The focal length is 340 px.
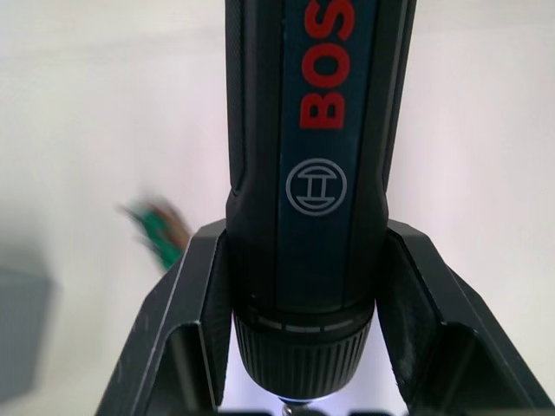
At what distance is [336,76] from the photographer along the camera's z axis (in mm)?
59

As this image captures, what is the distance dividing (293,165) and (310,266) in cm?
2.2

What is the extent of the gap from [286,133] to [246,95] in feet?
0.034

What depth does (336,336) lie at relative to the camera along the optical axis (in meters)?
0.077

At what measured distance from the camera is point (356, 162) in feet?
0.206

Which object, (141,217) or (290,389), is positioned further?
(141,217)

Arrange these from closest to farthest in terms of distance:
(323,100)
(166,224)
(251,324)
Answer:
(323,100) → (251,324) → (166,224)

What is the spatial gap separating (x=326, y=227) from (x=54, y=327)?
0.831ft

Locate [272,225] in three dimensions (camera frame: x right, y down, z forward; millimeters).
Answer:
(-1, 4, 68)

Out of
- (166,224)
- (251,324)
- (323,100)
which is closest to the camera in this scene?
(323,100)

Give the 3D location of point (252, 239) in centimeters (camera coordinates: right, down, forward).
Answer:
(-0.5, 0.7, 7.1)

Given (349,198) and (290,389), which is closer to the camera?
(349,198)

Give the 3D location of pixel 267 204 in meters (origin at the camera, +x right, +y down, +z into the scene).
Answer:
(-0.002, 0.000, 0.067)

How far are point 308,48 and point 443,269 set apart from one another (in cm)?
4.8

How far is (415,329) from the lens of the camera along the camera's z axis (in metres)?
0.064

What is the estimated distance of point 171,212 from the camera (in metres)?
0.220

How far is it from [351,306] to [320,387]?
26 millimetres

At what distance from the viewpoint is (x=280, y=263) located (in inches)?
2.77

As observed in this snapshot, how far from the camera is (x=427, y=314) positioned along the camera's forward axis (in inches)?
2.38

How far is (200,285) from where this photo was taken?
0.063 m

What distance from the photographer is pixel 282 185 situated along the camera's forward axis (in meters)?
0.064

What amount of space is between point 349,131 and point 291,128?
0.010 m

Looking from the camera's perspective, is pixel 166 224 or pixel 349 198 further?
pixel 166 224
